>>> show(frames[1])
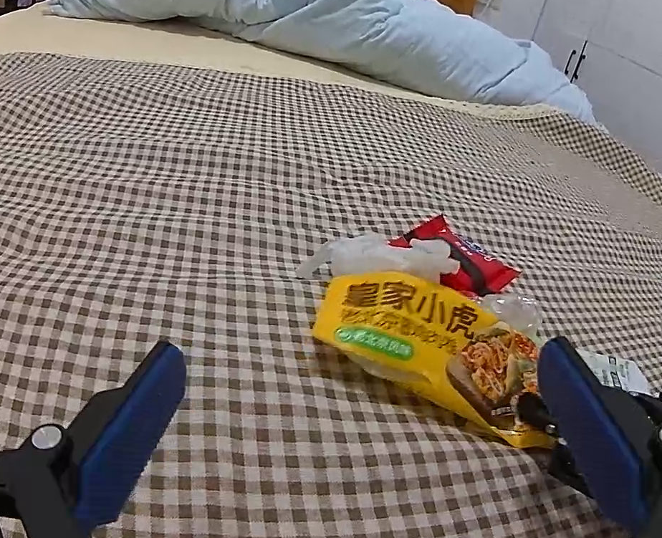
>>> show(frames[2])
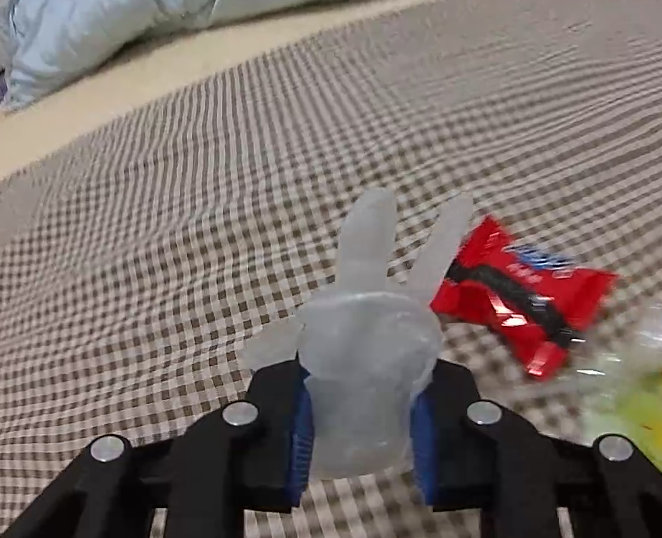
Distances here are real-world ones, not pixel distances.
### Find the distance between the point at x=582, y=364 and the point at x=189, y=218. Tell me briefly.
Roughly 0.326 meters in a straight line.

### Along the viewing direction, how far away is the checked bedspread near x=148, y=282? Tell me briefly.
0.338 meters.

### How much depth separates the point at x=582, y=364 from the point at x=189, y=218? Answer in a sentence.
The gap is 0.171 meters.

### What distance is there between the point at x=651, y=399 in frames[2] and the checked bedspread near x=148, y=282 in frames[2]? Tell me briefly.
Straight line: 0.356 meters.

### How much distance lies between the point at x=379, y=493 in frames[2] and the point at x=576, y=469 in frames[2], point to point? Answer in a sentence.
It's about 0.149 meters.

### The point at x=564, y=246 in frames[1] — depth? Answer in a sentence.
I'd estimate 0.467 meters.

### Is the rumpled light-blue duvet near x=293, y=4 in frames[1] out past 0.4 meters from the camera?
yes

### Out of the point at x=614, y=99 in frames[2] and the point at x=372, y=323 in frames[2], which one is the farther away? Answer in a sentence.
The point at x=614, y=99 in frames[2] is further away.

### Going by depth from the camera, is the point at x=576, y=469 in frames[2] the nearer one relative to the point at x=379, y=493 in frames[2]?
yes

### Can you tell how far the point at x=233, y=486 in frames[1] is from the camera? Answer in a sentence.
It's about 0.181 meters away.

